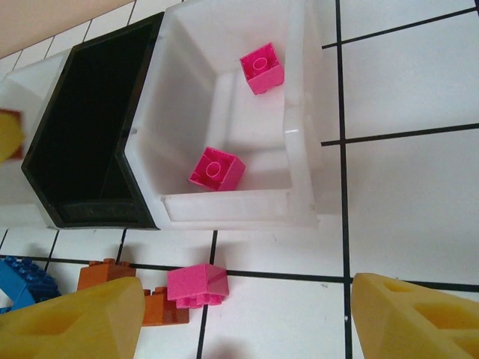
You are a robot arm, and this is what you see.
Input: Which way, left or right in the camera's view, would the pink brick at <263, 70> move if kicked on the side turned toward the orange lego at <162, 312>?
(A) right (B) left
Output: (A) right
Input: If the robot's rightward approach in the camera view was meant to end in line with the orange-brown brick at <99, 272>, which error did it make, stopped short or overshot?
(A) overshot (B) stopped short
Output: (A) overshot
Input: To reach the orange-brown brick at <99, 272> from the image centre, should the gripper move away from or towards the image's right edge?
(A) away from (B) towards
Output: (A) away from
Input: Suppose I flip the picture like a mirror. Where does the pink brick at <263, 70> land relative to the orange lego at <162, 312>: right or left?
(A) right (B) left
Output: (B) left
